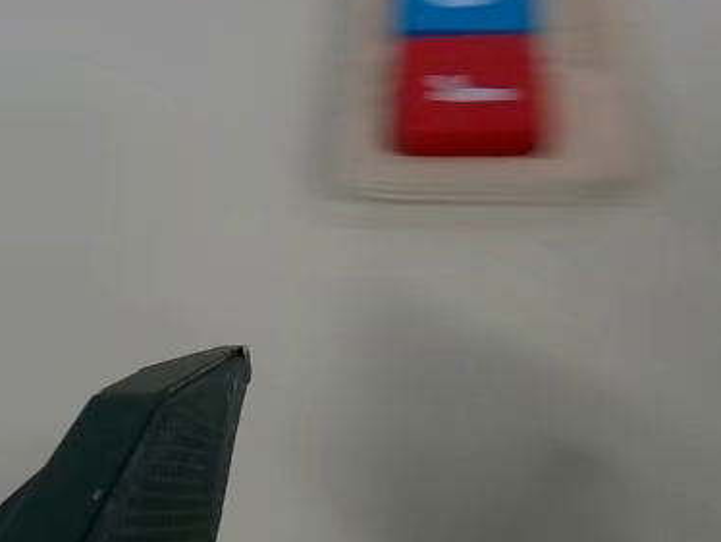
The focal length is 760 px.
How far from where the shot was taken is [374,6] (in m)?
0.195

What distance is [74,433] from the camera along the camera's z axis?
0.072m

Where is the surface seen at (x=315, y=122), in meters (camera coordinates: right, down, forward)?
(-0.010, -0.033, 0.175)

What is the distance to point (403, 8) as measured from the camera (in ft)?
0.580

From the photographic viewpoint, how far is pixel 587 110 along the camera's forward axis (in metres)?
0.166

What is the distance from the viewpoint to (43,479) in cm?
6.7

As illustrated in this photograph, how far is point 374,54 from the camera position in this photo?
18.5 cm

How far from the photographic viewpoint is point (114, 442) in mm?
69

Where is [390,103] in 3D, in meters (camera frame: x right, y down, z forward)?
(0.007, -0.037, 0.173)

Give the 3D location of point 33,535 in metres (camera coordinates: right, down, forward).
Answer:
(-0.026, 0.021, 0.061)

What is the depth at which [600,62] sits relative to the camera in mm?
175

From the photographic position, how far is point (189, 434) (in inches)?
3.15
